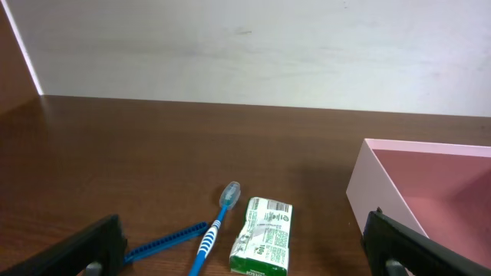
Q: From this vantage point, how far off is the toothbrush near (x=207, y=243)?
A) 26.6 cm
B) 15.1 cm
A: A)
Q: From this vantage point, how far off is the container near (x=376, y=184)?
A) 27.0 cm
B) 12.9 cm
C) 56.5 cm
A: A)
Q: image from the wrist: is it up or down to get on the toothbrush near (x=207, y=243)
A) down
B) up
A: A)
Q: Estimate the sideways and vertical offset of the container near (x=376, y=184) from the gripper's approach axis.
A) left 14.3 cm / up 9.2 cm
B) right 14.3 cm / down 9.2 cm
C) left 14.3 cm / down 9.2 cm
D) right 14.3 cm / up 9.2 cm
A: B)
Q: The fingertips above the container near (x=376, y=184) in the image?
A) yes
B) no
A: B)
